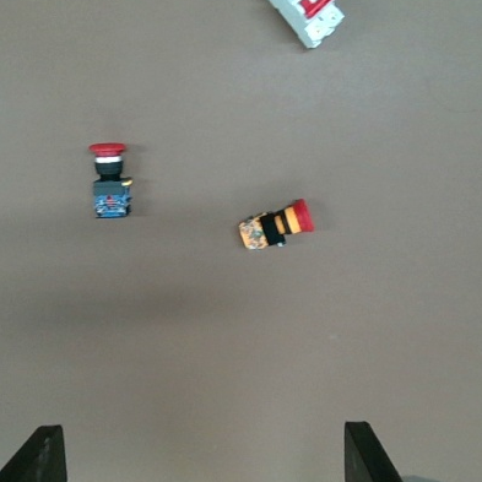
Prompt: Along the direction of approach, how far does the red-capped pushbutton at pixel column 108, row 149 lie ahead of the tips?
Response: About 13.7 in along the axis.

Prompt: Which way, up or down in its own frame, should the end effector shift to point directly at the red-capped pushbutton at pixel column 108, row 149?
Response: It's up in the gripper's frame.

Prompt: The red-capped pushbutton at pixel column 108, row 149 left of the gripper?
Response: yes

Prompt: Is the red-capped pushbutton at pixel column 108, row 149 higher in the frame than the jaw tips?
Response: Yes.

